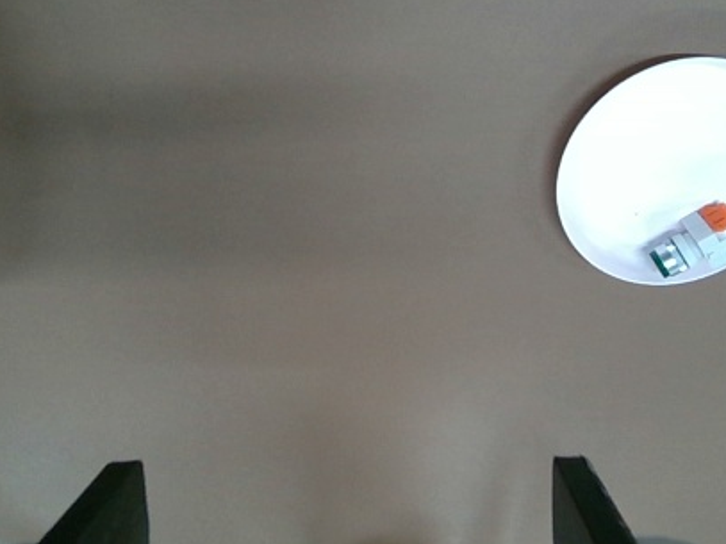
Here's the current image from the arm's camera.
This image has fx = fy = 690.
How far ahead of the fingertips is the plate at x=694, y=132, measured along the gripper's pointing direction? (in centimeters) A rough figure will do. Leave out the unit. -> 36
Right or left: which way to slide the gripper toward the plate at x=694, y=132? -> right
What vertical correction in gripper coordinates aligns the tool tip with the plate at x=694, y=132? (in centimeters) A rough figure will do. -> up 8
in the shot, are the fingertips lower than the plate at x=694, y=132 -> yes
